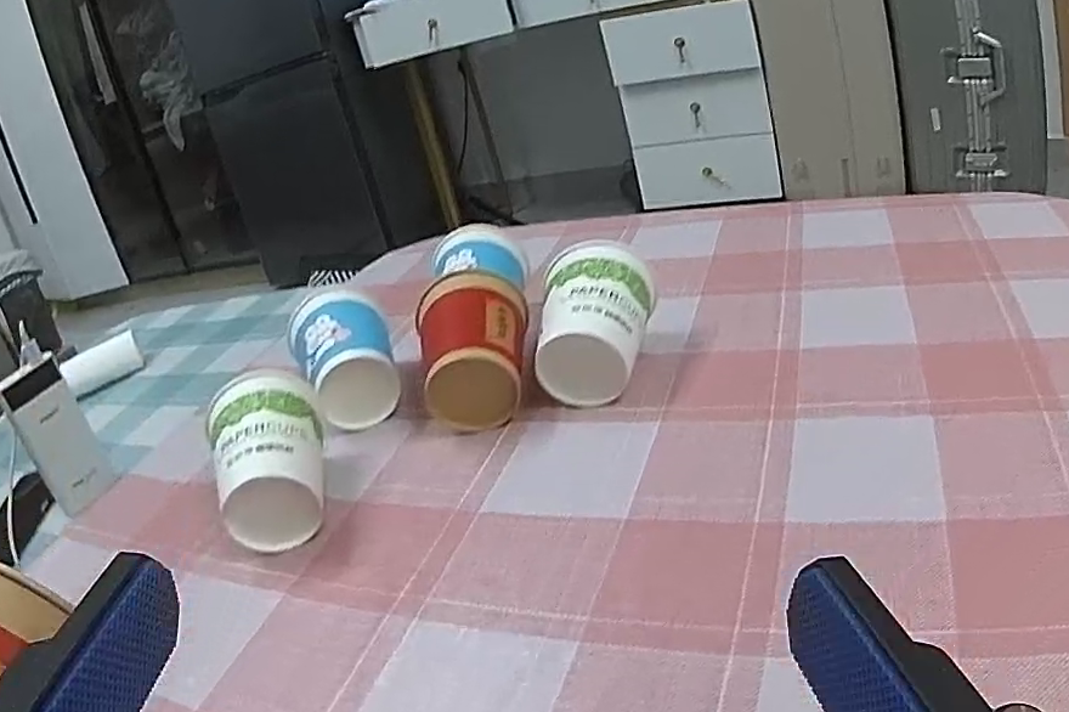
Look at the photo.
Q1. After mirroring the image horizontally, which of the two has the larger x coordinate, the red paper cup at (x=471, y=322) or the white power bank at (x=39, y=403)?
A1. the white power bank

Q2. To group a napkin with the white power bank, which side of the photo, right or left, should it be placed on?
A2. left

